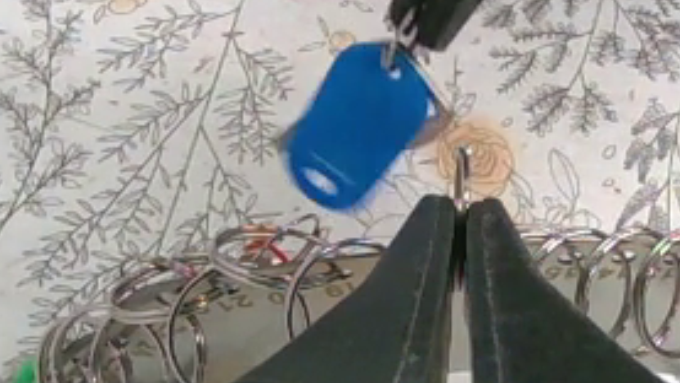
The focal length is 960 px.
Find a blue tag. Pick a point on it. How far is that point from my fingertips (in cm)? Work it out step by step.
Where the fingertips would meet: at (455, 212), depth ~ 14.9 cm
Blue tag: at (371, 106), depth ~ 19.0 cm
Forward = object depth - fingertip depth = 19.0 - 14.9 = 4.1 cm
Right of the fingertips ~ -1.8 cm
Down from the fingertips ~ -1.6 cm
Total distance = sqrt(forward**2 + right**2 + down**2) = sqrt(4.1**2 + (-1.8)**2 + (-1.6)**2) = 4.8 cm
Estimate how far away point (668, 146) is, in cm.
33.6
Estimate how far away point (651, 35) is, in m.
0.369
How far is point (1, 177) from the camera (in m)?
0.279
